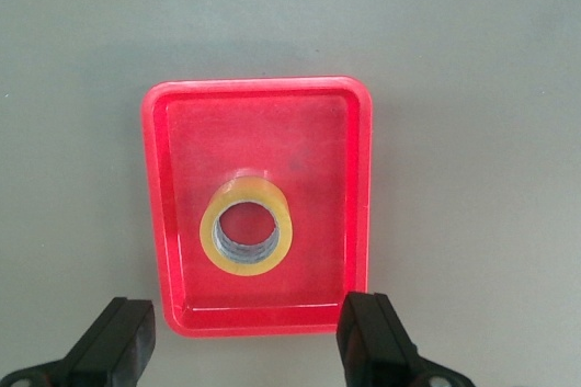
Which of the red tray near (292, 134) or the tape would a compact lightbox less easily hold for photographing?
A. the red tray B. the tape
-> A
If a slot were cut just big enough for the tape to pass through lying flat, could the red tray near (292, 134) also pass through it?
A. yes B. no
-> B
